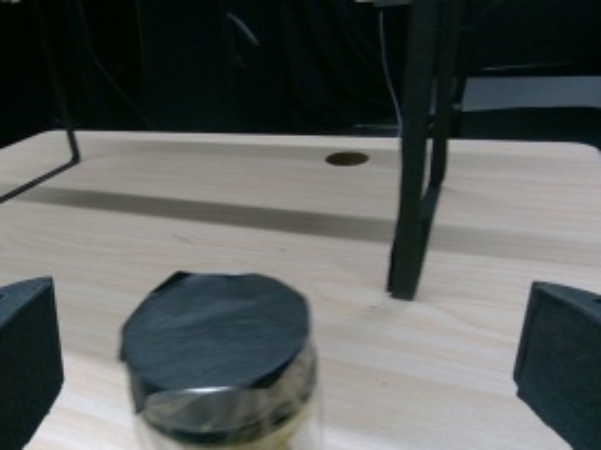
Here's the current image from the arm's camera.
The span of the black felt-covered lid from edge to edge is 5.1 cm.
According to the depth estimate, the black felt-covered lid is 12.7 cm from the camera.
